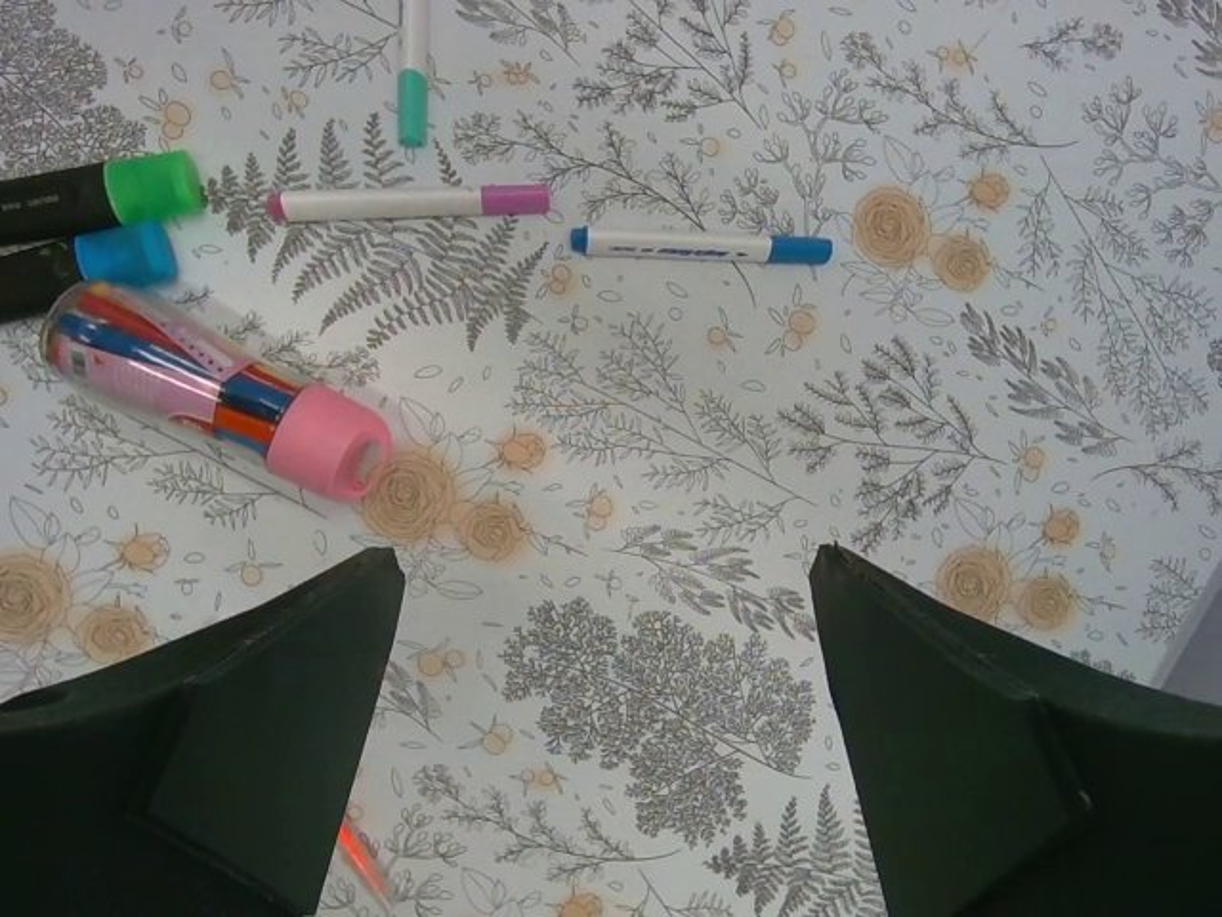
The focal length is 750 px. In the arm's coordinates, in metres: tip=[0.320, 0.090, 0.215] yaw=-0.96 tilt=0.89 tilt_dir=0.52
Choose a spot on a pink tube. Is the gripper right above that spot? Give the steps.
Pink tube: pixel (210, 392)
Spot straight below the gripper: (560, 514)
Gap right in the image ≈ -0.140 m
Gap up in the image ≈ 0.050 m
Image right, in the arm's axes = (cos(yaw), sin(yaw)) = (cos(-0.96), sin(-0.96)) = (0.574, -0.819)
Image up, in the arm's axes = (-sin(yaw), cos(yaw)) = (0.819, 0.574)
Move = gap right · image right + gap up · image up = -0.140 · (0.574, -0.819) + 0.050 · (0.819, 0.574) = (-0.039, 0.143) m
Target = tip + move = (0.320, 0.090) + (-0.039, 0.143) = (0.281, 0.233) m
Distance to move = √((-0.039)² + 0.143²) = 0.148 m
Lined up (within 0.02 m)? 0.148 ≥ 0.02, so no
